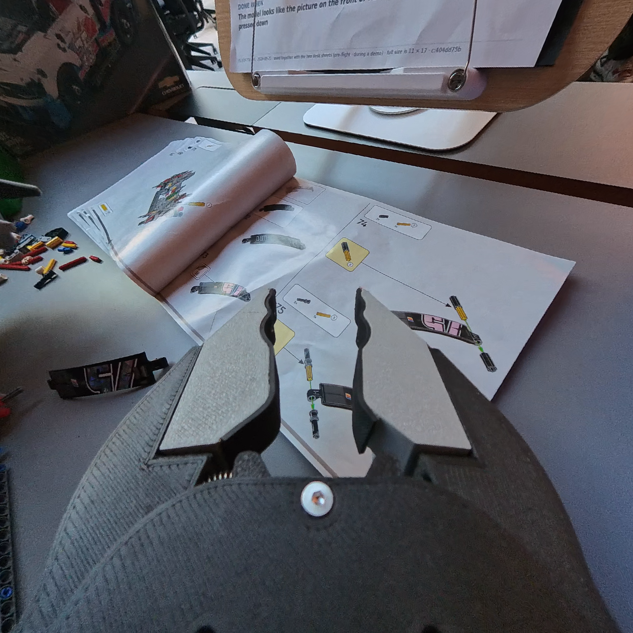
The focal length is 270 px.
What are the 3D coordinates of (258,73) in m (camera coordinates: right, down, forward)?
(-0.056, -0.236, 0.258)

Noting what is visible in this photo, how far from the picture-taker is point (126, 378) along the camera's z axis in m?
0.197

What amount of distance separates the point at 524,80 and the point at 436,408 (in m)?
0.235

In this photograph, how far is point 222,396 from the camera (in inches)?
2.93

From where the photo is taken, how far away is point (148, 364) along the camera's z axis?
0.648 feet

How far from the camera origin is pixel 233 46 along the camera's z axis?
277 mm

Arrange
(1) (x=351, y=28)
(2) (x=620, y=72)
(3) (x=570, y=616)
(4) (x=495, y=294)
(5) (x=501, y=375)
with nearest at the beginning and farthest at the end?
(3) (x=570, y=616) → (5) (x=501, y=375) → (4) (x=495, y=294) → (1) (x=351, y=28) → (2) (x=620, y=72)

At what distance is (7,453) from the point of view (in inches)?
7.76

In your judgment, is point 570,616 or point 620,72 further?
point 620,72

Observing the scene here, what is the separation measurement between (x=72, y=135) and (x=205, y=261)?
577 millimetres

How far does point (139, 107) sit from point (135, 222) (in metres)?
0.442

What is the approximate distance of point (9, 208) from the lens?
40.8 cm

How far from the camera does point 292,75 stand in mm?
239

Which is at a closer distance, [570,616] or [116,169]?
[570,616]

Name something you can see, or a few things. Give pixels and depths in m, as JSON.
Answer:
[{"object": "printed box", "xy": [78, 58], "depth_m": 0.465}, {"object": "dark beam", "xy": [5, 548], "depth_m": 0.159}]

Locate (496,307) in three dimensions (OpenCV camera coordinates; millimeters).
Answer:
(114, -6, 168)

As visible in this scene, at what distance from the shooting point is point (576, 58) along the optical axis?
0.530 ft

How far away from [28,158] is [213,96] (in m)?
0.408
